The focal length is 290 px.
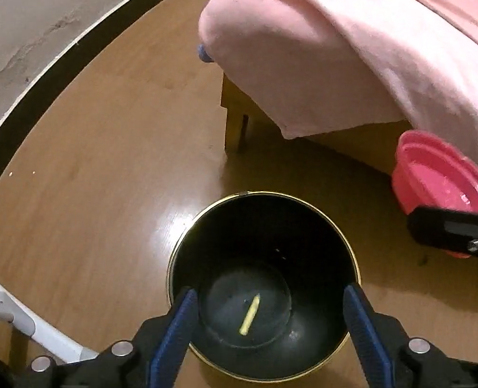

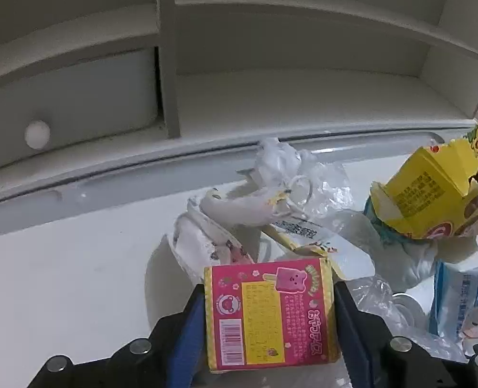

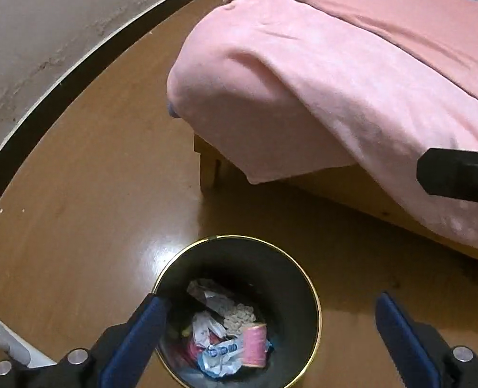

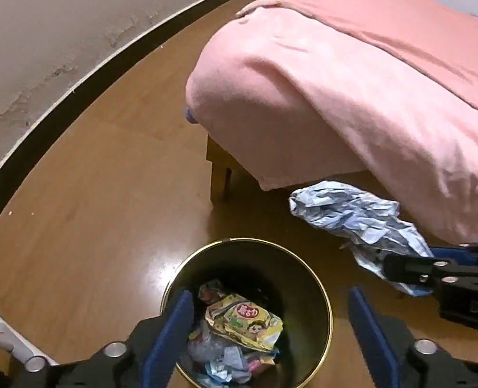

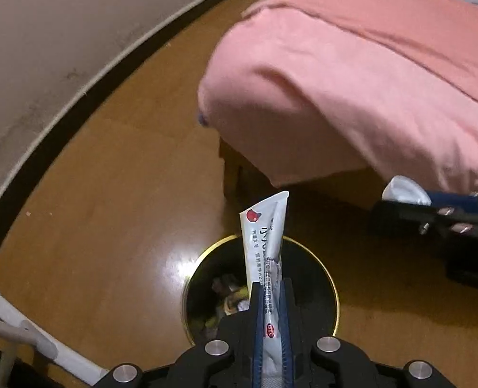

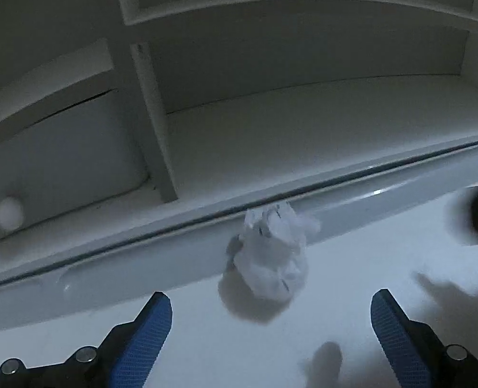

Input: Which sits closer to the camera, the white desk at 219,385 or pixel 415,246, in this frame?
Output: The white desk at 219,385
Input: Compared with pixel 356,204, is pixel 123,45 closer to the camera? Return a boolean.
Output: True
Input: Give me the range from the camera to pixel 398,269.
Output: About 152 millimetres
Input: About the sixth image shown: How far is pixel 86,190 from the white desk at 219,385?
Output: About 178 millimetres
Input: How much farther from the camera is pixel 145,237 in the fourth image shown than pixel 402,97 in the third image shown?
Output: 322 millimetres
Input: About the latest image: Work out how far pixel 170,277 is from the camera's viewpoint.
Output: About 170 millimetres
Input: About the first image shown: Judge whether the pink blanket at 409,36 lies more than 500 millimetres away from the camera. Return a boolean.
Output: False
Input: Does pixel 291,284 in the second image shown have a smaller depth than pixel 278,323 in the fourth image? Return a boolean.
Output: True
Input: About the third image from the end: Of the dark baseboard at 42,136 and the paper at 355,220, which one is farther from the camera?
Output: The dark baseboard
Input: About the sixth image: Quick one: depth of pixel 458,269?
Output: About 143 millimetres
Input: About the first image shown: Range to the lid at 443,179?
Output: About 150 millimetres
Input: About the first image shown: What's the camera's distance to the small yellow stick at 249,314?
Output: About 530 millimetres
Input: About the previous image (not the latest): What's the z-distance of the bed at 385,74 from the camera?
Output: About 477 millimetres
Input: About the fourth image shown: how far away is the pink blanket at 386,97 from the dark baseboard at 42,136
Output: About 913 millimetres
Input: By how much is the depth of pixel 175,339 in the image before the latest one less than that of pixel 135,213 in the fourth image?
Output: 132 millimetres
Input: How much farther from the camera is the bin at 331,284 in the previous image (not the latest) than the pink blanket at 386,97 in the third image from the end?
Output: 57 millimetres
